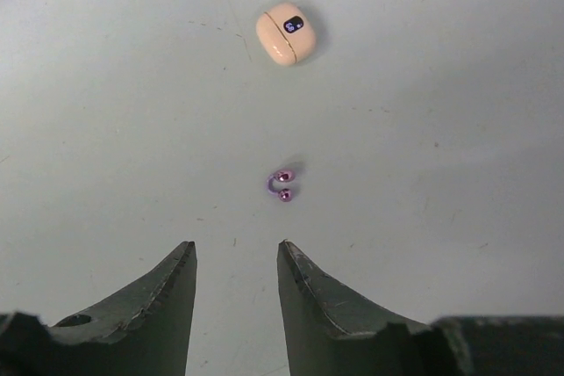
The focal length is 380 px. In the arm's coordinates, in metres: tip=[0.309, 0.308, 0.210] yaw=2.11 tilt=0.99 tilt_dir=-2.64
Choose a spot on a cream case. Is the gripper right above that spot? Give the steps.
Cream case: pixel (287, 32)
Going straight down, the gripper lands at: (223, 247)
Offset right in the picture ≈ 0.054 m
Offset up in the picture ≈ 0.188 m
Picture right, in the arm's axes = (cos(yaw), sin(yaw)) = (cos(2.11), sin(2.11)) = (-0.513, 0.858)
Picture up, in the arm's axes = (-sin(yaw), cos(yaw)) = (-0.858, -0.513)
Move = offset right · picture right + offset up · picture up = 0.054 · (-0.513, 0.858) + 0.188 · (-0.858, -0.513) = (-0.189, -0.050) m
New position = tip + move = (0.309, 0.308) + (-0.189, -0.050) = (0.120, 0.258) m
Distance to move = √((-0.189)² + (-0.050)²) = 0.196 m
Lined up (within 0.02 m)? 0.196 ≥ 0.02, so no
